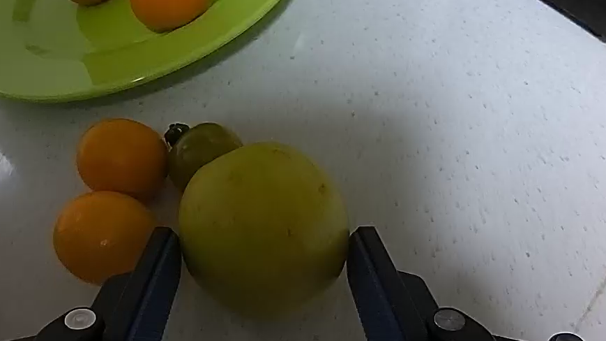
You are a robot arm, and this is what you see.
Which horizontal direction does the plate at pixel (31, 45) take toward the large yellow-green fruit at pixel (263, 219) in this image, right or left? Right.
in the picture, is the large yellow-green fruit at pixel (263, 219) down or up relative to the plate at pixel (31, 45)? Down.
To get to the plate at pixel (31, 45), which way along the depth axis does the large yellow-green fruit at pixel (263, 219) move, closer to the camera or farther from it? Farther.
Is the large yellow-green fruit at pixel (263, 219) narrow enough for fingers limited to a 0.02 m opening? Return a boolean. False
